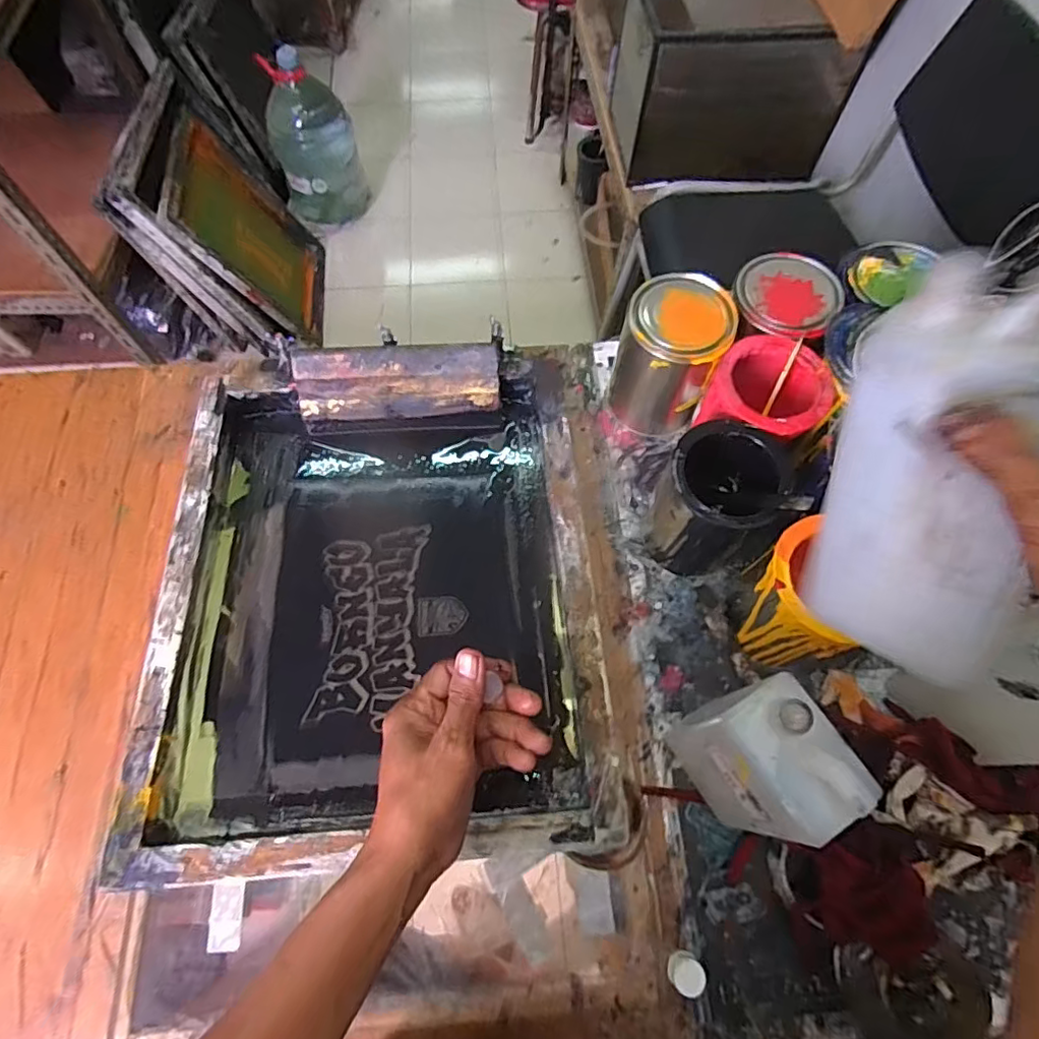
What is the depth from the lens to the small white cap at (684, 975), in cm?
48.9
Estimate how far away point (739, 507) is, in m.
0.540
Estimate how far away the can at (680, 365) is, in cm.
65.6
